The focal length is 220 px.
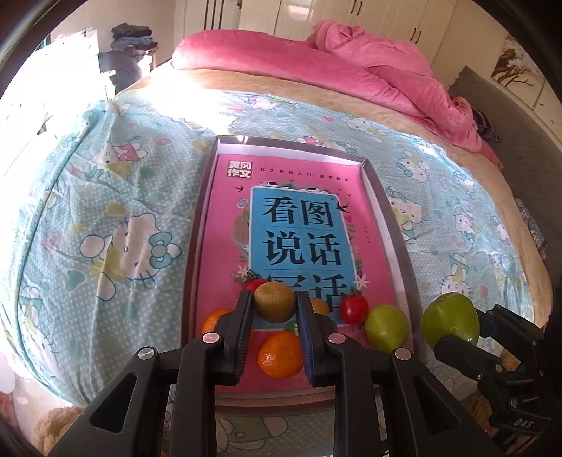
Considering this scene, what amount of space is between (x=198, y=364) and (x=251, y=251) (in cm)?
15.5

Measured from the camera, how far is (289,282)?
20.4 cm

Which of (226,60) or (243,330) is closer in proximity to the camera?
(243,330)

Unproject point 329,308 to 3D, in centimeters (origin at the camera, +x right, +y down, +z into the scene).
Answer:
(5.0, 6.5, 19.7)

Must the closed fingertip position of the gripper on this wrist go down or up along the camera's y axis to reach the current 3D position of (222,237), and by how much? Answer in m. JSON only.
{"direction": "up", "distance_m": 0.038}

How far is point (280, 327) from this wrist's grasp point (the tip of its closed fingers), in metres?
0.066

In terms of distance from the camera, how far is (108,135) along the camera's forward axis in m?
0.241

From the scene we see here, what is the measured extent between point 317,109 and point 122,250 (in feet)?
1.538

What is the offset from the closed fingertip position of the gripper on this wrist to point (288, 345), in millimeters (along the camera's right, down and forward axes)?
(9, 43, 17)

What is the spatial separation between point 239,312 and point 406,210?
325 millimetres

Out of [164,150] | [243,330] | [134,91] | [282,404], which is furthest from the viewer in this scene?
[134,91]

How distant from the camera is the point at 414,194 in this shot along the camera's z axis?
341 millimetres

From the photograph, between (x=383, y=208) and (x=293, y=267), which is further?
(x=383, y=208)

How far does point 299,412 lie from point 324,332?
0.315 feet

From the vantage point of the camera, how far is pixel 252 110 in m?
0.369

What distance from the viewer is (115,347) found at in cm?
13.6

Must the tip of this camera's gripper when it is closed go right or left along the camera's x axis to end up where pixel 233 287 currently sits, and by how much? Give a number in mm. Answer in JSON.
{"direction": "left", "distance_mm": 39}

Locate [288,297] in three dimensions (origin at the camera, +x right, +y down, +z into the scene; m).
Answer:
(0.006, 0.030, 0.114)

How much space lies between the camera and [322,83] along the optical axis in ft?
1.800

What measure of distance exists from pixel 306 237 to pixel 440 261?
0.230 metres

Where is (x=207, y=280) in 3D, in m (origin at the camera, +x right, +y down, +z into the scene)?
(-0.064, 0.036, 0.190)

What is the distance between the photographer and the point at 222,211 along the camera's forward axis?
231 millimetres

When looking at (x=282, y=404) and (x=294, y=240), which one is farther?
(x=294, y=240)

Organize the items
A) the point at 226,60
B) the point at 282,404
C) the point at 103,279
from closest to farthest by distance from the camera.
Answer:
the point at 282,404
the point at 103,279
the point at 226,60

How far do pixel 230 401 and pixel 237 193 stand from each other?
0.216 metres

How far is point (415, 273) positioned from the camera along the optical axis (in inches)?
9.68

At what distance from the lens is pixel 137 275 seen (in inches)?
6.93
